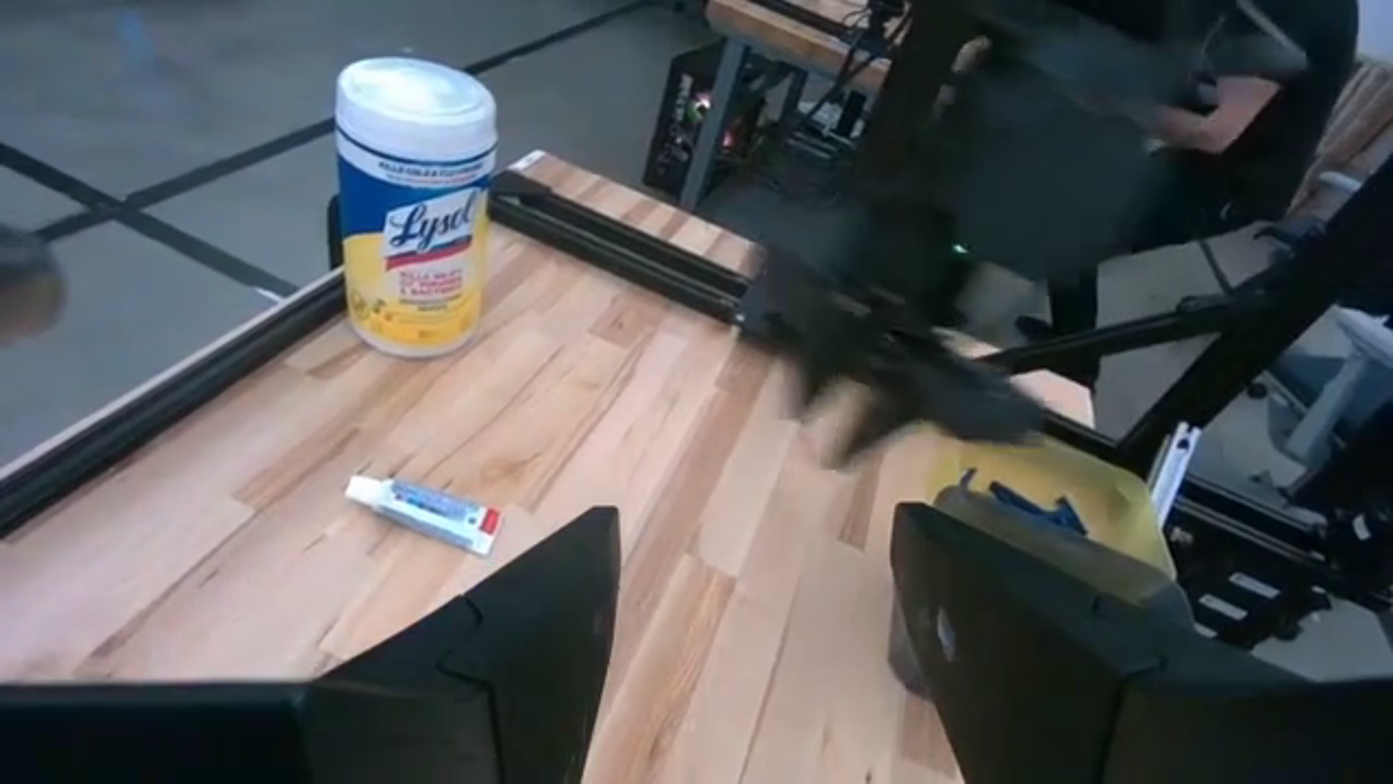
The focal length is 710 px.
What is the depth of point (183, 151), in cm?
219.1
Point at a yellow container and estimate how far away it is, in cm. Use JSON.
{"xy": [1041, 469], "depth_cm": 66.2}
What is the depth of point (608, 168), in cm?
285.9
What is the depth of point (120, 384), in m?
1.515
